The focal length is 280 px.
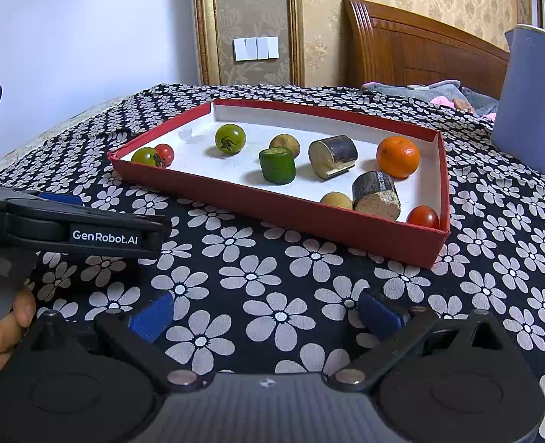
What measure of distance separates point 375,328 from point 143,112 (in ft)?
2.02

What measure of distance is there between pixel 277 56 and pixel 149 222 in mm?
1060

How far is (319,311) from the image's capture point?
144 mm

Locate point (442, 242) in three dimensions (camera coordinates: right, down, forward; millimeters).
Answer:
(103, 12, 151)

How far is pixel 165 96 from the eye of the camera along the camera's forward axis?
0.63 metres

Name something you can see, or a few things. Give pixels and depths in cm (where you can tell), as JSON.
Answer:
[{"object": "small tan fruit", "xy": [336, 201]}, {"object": "red cherry tomato", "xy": [422, 217], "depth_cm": 17.7}]

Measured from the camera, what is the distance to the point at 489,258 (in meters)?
0.17

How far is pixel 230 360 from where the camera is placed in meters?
0.12

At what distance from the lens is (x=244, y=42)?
90.5 centimetres

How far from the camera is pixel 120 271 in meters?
0.17

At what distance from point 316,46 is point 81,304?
4.048 ft

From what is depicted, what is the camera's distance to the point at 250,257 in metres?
0.19

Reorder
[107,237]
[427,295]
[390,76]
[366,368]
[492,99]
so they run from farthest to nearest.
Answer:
1. [492,99]
2. [390,76]
3. [427,295]
4. [107,237]
5. [366,368]

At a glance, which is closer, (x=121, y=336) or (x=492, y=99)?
(x=121, y=336)

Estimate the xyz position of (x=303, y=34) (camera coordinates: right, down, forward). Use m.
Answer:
(0.132, -0.768, 0.992)

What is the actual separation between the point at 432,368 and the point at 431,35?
1652 millimetres

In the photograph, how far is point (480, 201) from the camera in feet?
0.73

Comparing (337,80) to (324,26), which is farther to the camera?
(337,80)
